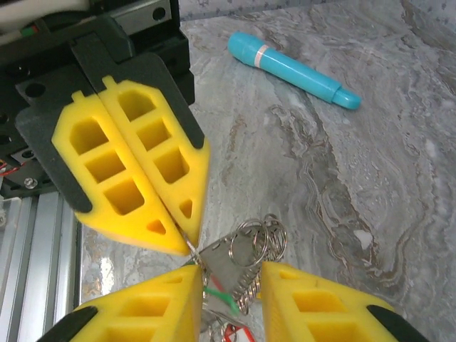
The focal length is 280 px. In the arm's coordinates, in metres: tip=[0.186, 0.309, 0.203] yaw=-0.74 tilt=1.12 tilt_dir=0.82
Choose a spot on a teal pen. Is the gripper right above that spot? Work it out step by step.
Teal pen: pixel (249, 49)
Going straight down, the gripper lands: below the picture
Error right in the picture ≈ 0.039 m
Error up in the picture ≈ 0.404 m
Picture right, in the arm's axes = (cos(yaw), sin(yaw)) = (cos(-0.74), sin(-0.74)) = (0.738, -0.674)
Picture up, in the arm's axes = (-sin(yaw), cos(yaw)) = (0.674, 0.738)
Move = error right × picture right + error up × picture up = 0.039 × (0.738, -0.674) + 0.404 × (0.674, 0.738) = (0.301, 0.272) m
New position = tip + move = (0.186, 0.309) + (0.301, 0.272) = (0.487, 0.581) m
Distance to move = √(0.301² + 0.272²) = 0.406 m
Lined up (within 0.02 m)? 0.406 ≥ 0.02, so no
